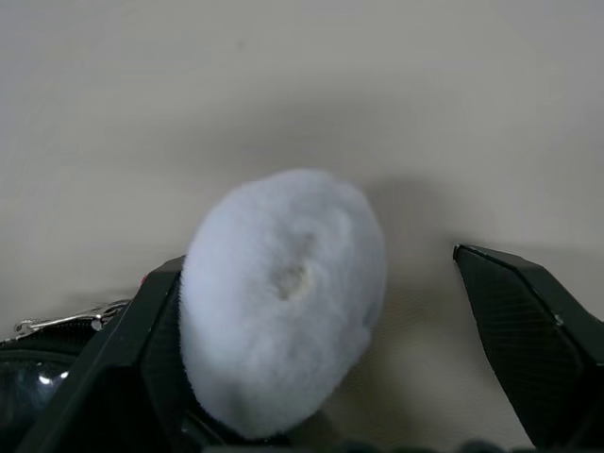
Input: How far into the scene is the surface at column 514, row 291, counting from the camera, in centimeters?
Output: The surface at column 514, row 291 sits about 7.5 centimeters away.
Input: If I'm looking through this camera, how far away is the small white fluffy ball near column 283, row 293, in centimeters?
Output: About 6.7 centimeters from the camera.
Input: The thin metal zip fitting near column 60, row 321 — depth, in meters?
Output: About 0.100 meters.
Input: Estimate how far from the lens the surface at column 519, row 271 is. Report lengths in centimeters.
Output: Somewhere near 7.6 centimeters.
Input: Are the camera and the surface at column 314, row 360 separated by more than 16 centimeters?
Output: No.
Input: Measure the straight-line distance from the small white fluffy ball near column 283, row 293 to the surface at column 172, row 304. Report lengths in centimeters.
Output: About 2.0 centimeters apart.
